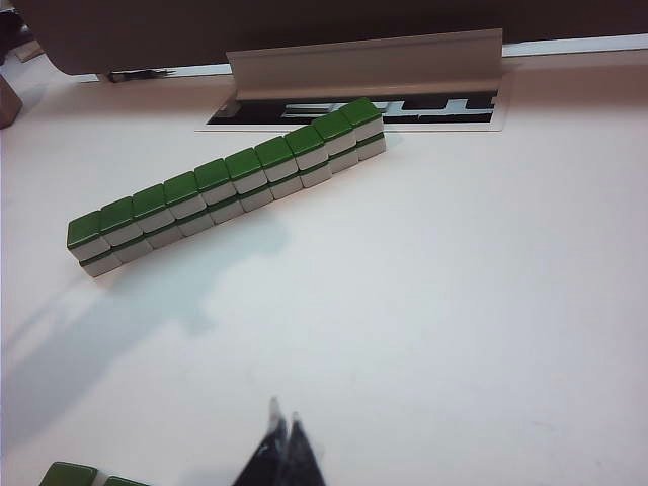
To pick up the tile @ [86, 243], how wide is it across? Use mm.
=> Approx. 33 millimeters.
